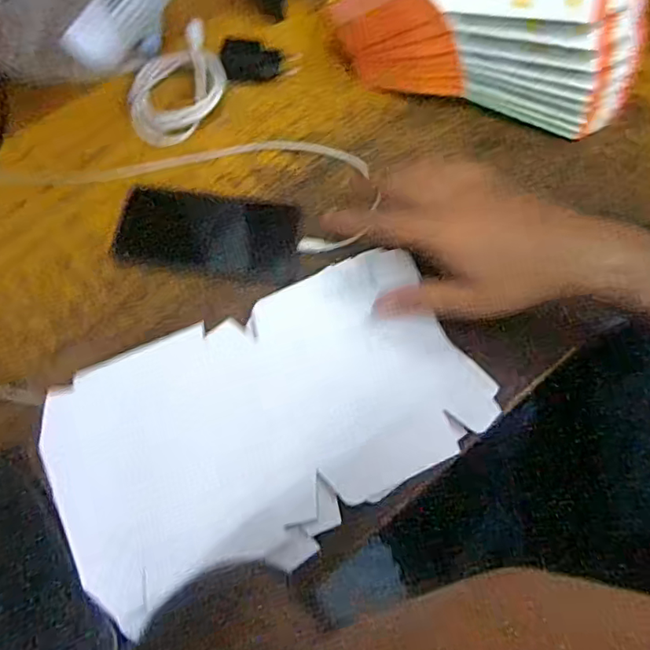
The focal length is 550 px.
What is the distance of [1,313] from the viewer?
1.530 ft

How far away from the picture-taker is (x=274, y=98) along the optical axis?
0.547 metres

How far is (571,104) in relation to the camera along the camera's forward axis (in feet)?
1.569

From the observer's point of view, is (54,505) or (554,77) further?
(554,77)

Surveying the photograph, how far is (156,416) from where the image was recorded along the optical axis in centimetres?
42.6

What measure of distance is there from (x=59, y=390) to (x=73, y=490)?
0.256ft

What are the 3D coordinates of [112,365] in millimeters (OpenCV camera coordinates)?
(-172, 32, 440)

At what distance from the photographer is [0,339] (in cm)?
45.7

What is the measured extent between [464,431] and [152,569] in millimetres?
248

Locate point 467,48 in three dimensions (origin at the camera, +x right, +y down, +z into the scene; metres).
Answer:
(0.119, -0.234, 0.466)

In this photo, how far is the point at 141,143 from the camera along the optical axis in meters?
0.514

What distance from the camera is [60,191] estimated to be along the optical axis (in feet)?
1.644

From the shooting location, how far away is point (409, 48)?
0.489 m

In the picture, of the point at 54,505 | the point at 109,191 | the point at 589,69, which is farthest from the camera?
the point at 109,191

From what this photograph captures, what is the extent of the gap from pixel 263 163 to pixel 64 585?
385 millimetres

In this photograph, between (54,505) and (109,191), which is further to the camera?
(109,191)

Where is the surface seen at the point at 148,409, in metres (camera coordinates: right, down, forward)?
(-0.139, 0.066, 0.428)

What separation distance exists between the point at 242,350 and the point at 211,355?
1.02 inches

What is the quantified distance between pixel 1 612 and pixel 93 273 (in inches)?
10.43

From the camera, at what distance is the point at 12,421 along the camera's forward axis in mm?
430

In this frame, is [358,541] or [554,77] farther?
[554,77]

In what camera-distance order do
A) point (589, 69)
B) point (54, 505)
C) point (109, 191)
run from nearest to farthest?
point (54, 505) < point (589, 69) < point (109, 191)

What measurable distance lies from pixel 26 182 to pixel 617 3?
523 mm
